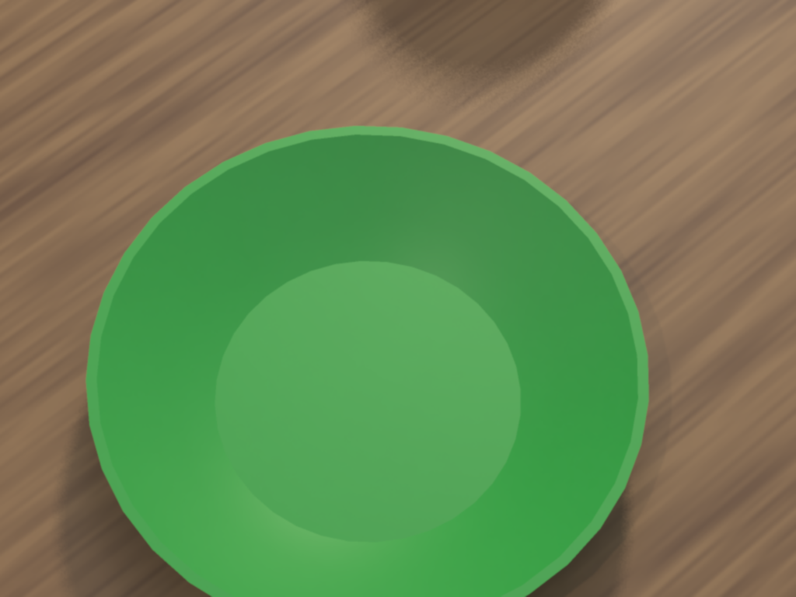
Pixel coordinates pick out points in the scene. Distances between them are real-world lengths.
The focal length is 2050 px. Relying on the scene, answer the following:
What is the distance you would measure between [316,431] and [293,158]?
0.082m

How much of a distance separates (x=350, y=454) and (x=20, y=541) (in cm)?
9.6

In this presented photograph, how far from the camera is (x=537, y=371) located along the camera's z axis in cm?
59.2

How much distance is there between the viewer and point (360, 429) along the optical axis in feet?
1.924

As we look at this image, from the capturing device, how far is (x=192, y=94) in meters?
0.640

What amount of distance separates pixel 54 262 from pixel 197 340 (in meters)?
0.054

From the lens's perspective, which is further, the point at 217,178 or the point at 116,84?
the point at 116,84

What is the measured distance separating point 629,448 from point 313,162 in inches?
5.02

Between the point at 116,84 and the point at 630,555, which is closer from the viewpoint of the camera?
the point at 630,555

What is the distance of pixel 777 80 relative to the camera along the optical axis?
645 millimetres

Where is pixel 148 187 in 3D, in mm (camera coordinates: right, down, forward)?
(-76, -34, 625)

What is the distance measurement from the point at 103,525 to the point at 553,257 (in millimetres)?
150

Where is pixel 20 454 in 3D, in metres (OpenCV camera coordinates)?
(-0.108, 0.045, 0.586)

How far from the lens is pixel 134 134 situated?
2.077 feet

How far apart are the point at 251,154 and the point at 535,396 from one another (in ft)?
0.358

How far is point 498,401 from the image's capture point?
0.591 m

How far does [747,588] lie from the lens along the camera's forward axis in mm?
571

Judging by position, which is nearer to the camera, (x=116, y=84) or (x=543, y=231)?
(x=543, y=231)

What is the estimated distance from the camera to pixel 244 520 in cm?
56.9

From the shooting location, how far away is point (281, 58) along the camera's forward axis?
0.646 meters

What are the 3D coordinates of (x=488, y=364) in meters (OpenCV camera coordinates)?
(0.026, 0.019, 0.596)
